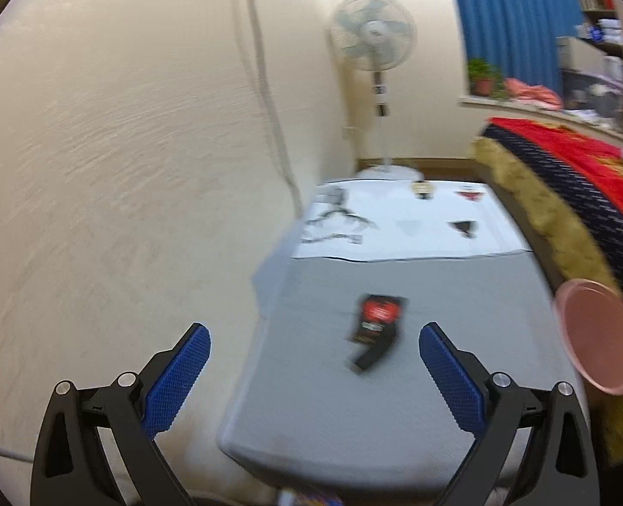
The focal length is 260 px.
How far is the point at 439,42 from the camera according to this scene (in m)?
1.05

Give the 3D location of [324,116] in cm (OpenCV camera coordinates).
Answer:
(4.6, -48.7, 84.9)

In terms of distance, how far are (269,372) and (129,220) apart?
0.836 feet

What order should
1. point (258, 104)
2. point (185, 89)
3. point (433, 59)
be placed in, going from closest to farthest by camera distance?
point (185, 89) → point (258, 104) → point (433, 59)

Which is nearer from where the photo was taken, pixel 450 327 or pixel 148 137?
pixel 148 137

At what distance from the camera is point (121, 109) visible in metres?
0.14

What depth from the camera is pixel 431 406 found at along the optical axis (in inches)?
9.58

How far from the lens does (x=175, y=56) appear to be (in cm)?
18.5

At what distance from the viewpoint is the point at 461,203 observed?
22.21 inches

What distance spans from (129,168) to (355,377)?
1.072 ft

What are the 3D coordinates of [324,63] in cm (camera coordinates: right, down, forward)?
(4.7, -76.4, 86.3)

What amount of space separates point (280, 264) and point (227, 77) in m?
0.32

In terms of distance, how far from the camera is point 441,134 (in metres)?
1.44

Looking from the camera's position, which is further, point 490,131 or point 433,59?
point 433,59

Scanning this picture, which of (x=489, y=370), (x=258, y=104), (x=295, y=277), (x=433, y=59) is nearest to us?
(x=489, y=370)

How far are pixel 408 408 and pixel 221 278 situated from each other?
0.27 m

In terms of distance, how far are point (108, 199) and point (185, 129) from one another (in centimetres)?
11.7

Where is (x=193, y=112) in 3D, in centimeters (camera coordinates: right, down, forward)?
(-12.6, -14.9, 23.1)

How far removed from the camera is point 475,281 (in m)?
0.38

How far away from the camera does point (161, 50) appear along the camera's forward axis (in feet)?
0.54

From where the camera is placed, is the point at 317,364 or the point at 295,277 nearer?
the point at 317,364

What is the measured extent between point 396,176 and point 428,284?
115.9 centimetres

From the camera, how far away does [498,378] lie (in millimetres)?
62
